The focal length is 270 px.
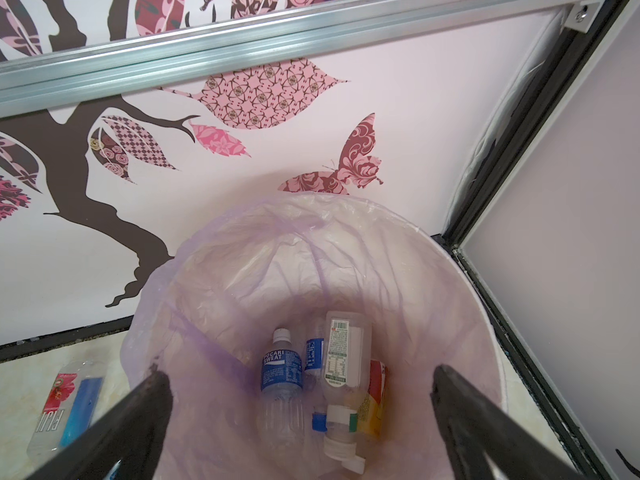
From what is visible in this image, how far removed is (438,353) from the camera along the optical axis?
0.913 ft

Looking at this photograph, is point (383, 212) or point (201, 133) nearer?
point (383, 212)

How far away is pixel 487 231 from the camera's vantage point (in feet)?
1.837

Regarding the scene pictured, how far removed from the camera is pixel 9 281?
1.300 feet

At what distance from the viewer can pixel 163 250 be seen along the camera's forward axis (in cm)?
45.2

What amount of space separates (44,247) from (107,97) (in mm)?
266

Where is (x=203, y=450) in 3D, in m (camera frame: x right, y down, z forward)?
(-0.103, 0.172, 0.235)

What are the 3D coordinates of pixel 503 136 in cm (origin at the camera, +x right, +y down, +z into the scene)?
(28.5, -15.3, 43.7)

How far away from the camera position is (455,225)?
24.13 inches

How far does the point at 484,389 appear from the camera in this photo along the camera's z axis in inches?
7.97

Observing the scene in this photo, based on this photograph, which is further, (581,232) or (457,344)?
(581,232)

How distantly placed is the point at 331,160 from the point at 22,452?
25.43 inches

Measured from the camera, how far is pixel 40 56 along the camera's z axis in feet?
0.666

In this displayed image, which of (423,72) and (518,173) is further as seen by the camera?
(518,173)

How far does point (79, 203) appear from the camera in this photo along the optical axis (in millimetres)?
338

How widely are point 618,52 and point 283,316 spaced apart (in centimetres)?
50.7

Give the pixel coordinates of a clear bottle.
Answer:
(61, 407)

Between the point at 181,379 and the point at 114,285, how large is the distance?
362 mm
